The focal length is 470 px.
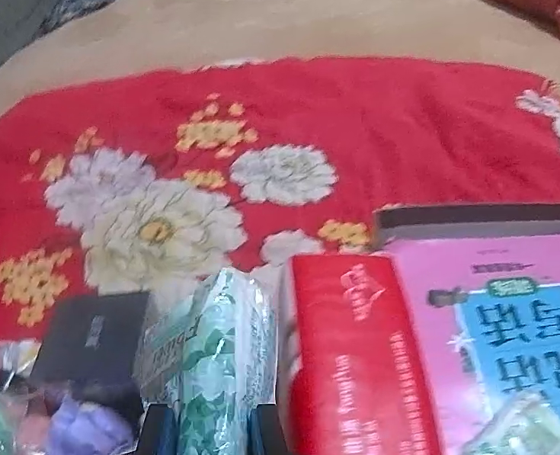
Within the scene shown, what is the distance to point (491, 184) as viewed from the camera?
457 millimetres

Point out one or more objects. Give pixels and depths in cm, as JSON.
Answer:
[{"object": "beige bedcover", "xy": [302, 4], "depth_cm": 100.7}, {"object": "shallow grey tray", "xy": [478, 217], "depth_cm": 39.4}, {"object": "small green-patterned packet", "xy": [516, 454], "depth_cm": 22.6}, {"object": "red-and-white box", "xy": [360, 386], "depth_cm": 21.1}]

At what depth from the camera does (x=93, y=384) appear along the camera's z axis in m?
0.252

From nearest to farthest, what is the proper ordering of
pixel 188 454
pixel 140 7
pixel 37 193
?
pixel 188 454
pixel 37 193
pixel 140 7

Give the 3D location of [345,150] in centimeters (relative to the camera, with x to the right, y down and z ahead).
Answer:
(7.4, -8.6, 51.8)

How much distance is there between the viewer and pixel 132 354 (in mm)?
263

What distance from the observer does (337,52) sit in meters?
0.748

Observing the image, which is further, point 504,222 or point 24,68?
point 24,68

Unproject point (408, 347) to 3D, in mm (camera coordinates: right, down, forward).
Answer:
(66, 59, 229)

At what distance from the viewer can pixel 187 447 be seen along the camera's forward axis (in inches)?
3.98

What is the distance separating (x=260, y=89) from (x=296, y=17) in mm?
402

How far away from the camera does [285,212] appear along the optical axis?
44.3 centimetres

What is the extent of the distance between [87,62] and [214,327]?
886 millimetres

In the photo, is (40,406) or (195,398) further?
(40,406)

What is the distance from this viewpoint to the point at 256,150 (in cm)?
53.2

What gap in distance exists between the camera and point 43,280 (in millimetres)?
395

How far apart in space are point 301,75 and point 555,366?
1.637 feet

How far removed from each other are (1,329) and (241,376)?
334mm
